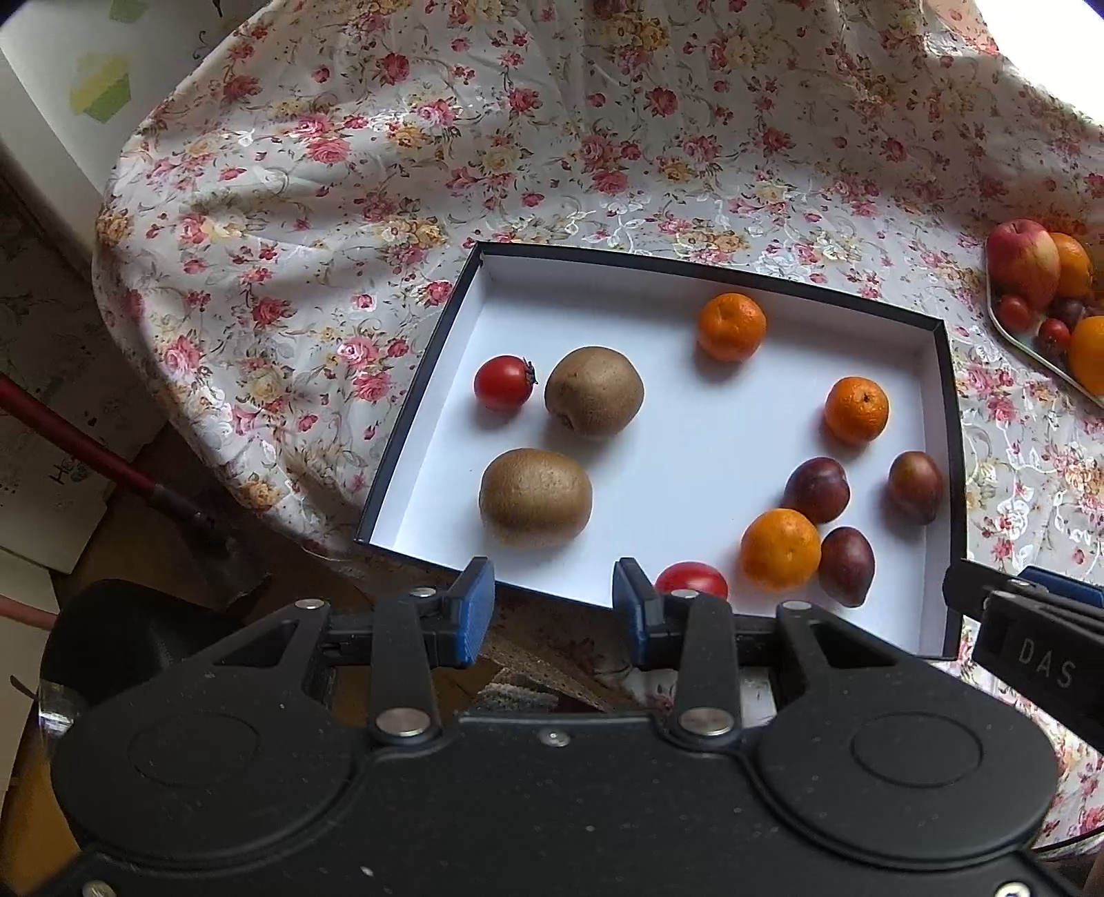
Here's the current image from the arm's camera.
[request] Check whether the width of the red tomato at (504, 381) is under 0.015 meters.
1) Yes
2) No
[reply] 2) No
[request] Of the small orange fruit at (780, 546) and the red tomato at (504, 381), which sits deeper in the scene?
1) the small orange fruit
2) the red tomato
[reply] 2) the red tomato
